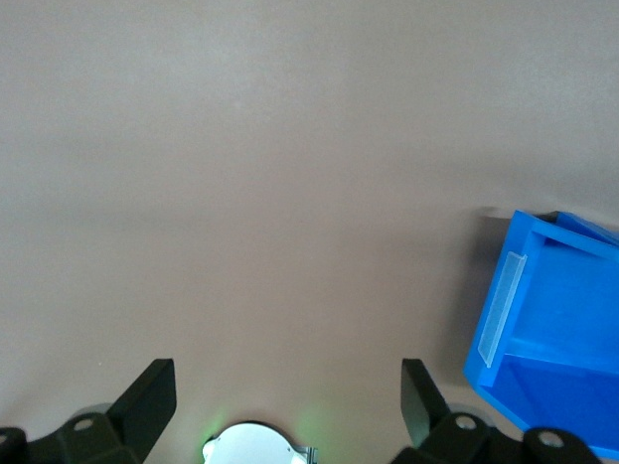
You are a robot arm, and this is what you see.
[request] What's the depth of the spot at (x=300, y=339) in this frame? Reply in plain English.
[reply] The depth is 605 millimetres.
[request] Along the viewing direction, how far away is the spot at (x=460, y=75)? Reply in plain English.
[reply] It's about 458 millimetres away.
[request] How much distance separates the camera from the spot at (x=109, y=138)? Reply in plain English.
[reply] I'd say 552 millimetres.
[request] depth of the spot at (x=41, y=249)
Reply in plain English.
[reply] I'd estimate 630 millimetres.
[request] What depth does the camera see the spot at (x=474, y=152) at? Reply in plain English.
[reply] About 481 millimetres from the camera.
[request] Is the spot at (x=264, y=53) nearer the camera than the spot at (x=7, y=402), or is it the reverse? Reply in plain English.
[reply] The spot at (x=264, y=53) sits closer.
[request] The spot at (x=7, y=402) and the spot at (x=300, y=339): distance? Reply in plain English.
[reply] Approximately 627 millimetres.
